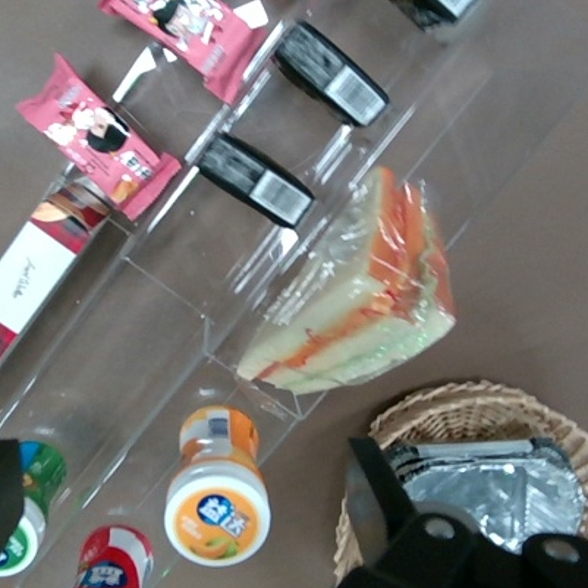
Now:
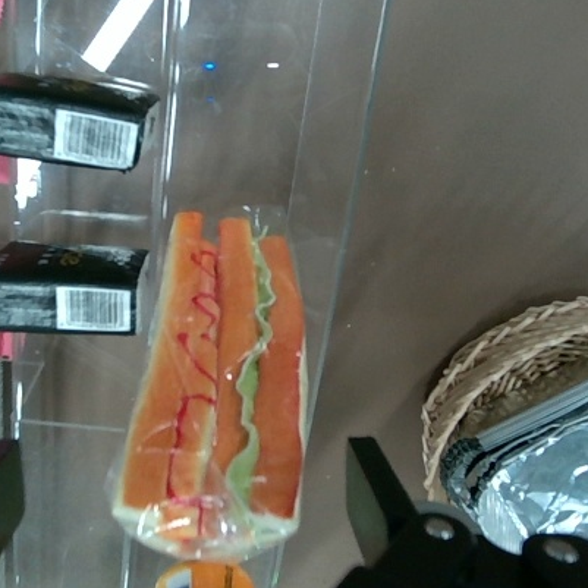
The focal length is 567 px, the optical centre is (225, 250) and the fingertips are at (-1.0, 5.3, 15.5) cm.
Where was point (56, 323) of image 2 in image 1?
[251, 193]
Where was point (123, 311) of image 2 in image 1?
[297, 210]
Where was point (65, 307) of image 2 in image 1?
[264, 186]
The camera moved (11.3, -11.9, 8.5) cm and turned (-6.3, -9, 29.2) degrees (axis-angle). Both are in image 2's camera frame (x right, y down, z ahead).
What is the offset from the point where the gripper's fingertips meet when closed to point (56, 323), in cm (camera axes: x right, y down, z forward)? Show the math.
Match in image 1: (251, 193)
Lens distortion: small
With the camera's turn undone = (251, 193) rotated by (6.3, 9, -29.2) degrees = (291, 102)
Parallax in x = 291 - 56 = 235 px
Pixels from centre = 291 - 225 = 66 px
Depth = (focal length * move right - pixels from centre * move ahead) / parallax = (567 * 11.3 - 66 * 8.5) / 235 = (6407.1 - 561) / 235 = 5846.1 / 235 = 24.9 cm
Right of the camera = (x - centre x) * depth / focal length = (56 - 225) * 24.9 / 567 = -7.4 cm
Down from the camera = (y - centre y) * depth / focal length = (323 - 250) * 24.9 / 567 = 3.2 cm
From the fingertips = (right, down, depth) - fingertips = (-7.4, 3.2, 24.9) - (-1.0, 5.3, 15.5) = (-6.4, -2.1, 9.4) cm
If I closed now, would that point be between the fingertips? no
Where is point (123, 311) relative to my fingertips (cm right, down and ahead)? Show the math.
Match in image 1: (297, 210)
Lens distortion: small
With the camera's turn undone = (297, 210) rotated by (6.3, 9, -29.2) degrees = (342, 92)
Parallax in x = 342 - 123 = 219 px
Pixels from centre = 342 - 225 = 117 px
Depth = (focal length * move right - pixels from centre * move ahead) / parallax = (567 * 11.3 - 117 * 8.5) / 219 = (6407.1 - 994.5) / 219 = 5412.6 / 219 = 24.7 cm
Right of the camera = (x - centre x) * depth / focal length = (123 - 225) * 24.7 / 567 = -4.4 cm
Down from the camera = (y - centre y) * depth / focal length = (311 - 250) * 24.7 / 567 = 2.7 cm
From the fingertips = (right, down, depth) - fingertips = (-4.4, 2.7, 24.7) - (-1.0, 5.3, 15.5) = (-3.4, -2.6, 9.2) cm
If I closed now, would that point be between the fingertips? no
